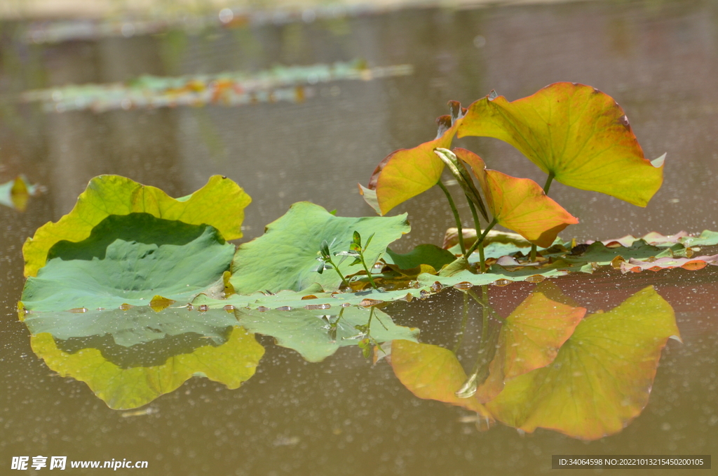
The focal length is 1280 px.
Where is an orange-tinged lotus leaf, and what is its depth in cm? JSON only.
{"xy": [571, 139], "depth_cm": 173.7}
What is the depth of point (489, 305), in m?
1.675
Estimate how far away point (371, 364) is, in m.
1.531
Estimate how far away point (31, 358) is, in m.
1.645
